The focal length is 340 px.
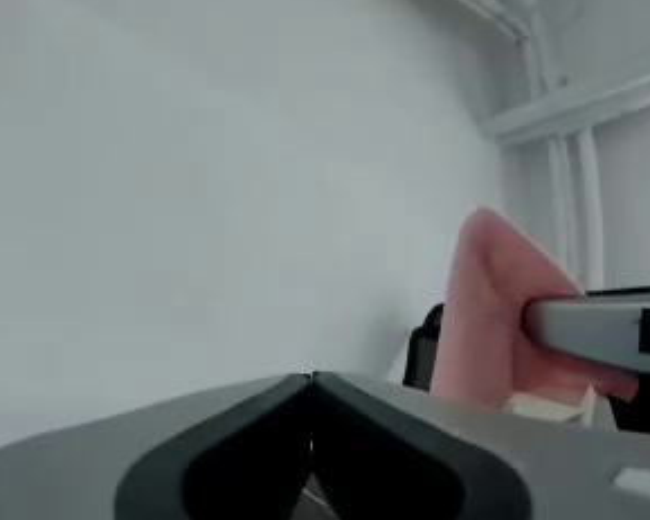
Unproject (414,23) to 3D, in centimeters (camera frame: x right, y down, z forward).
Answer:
(56.0, -140.1, 169.8)

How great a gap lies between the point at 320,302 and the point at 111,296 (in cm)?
76.9

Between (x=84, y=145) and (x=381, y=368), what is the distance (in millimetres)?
1469

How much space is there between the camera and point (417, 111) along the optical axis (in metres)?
1.656

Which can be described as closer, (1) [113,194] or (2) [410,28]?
(1) [113,194]

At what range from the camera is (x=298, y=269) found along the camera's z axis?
133.0 cm

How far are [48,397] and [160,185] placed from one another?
2.703 feet

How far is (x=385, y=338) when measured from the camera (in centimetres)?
150.6

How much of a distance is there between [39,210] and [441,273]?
1723 mm

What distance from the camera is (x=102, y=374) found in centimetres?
100.3

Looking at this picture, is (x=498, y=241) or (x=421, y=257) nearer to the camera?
(x=498, y=241)

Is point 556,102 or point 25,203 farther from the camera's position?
point 556,102

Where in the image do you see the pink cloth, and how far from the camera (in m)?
(507, 327), 0.168 m

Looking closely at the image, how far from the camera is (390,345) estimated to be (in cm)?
151.4

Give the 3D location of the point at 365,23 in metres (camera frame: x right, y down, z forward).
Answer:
(0.228, -1.251, 1.531)

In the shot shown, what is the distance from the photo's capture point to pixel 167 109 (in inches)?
43.38

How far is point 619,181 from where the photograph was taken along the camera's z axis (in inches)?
58.95

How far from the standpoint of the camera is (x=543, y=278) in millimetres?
164
